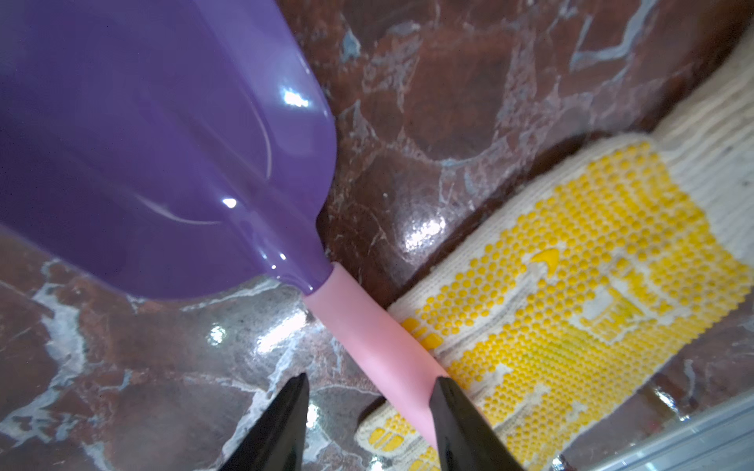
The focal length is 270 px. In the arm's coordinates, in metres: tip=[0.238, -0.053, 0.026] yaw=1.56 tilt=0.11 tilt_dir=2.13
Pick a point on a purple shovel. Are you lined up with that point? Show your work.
Purple shovel: pixel (169, 130)
Going straight down, the gripper lands at: (369, 381)
Offset right in the image ≈ -0.054 m
Offset up in the image ≈ 0.080 m
Image right, in the arm's axes = (cos(yaw), sin(yaw)) = (cos(1.56), sin(1.56)) = (0.011, 1.000)
Image up, in the arm's axes = (-sin(yaw), cos(yaw)) = (-1.000, 0.011)
Move = offset right × image right + offset up × image up = -0.054 × (0.011, 1.000) + 0.080 × (-1.000, 0.011) = (-0.081, -0.053) m
New position = tip + move = (0.238, -0.053) + (-0.081, -0.053) = (0.157, -0.106) m
Distance to move = √((-0.081)² + (-0.053)²) = 0.097 m
Lined up (within 0.02 m)? 0.097 ≥ 0.02, so no
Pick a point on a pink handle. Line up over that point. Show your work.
Pink handle: pixel (401, 368)
Going straight down, the gripper lands at: (369, 381)
Offset right in the image ≈ 0.012 m
Offset up in the image ≈ 0.006 m
Image right, in the arm's axes = (cos(yaw), sin(yaw)) = (cos(1.56), sin(1.56)) = (0.011, 1.000)
Image up, in the arm's axes = (-sin(yaw), cos(yaw)) = (-1.000, 0.011)
Move = offset right × image right + offset up × image up = 0.012 × (0.011, 1.000) + 0.006 × (-1.000, 0.011) = (-0.006, 0.012) m
New position = tip + move = (0.238, -0.053) + (-0.006, 0.012) = (0.232, -0.041) m
Distance to move = √((-0.006)² + 0.012²) = 0.013 m
Lined up before the move (within 0.02 m)? 0.013 < 0.02, so yes
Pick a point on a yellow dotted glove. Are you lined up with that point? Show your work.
Yellow dotted glove: pixel (606, 267)
Going straight down, the gripper lands at: (369, 381)
Offset right in the image ≈ 0.092 m
Offset up in the image ≈ 0.035 m
Image right, in the arm's axes = (cos(yaw), sin(yaw)) = (cos(1.56), sin(1.56)) = (0.011, 1.000)
Image up, in the arm's axes = (-sin(yaw), cos(yaw)) = (-1.000, 0.011)
Move = offset right × image right + offset up × image up = 0.092 × (0.011, 1.000) + 0.035 × (-1.000, 0.011) = (-0.034, 0.092) m
New position = tip + move = (0.238, -0.053) + (-0.034, 0.092) = (0.204, 0.039) m
Distance to move = √((-0.034)² + 0.092²) = 0.098 m
Lined up (within 0.02 m)? 0.098 ≥ 0.02, so no
